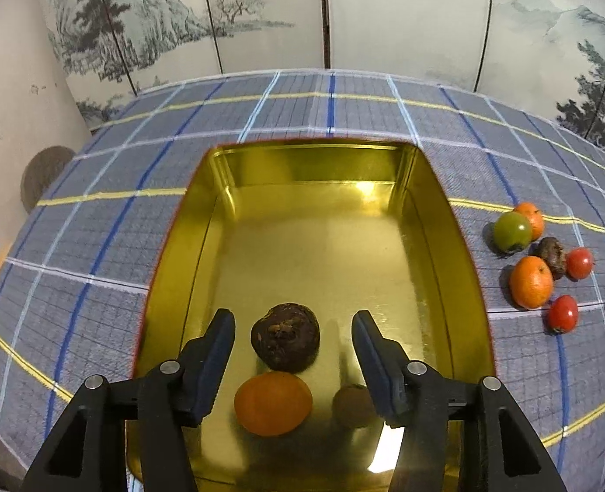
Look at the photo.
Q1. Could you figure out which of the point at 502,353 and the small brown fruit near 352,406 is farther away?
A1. the point at 502,353

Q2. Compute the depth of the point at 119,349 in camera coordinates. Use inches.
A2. 6.0 in

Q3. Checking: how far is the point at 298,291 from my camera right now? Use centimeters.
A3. 17.6 cm

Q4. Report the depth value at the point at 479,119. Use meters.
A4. 0.323 m

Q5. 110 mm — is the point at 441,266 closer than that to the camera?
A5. no

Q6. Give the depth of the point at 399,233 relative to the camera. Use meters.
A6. 0.199 m

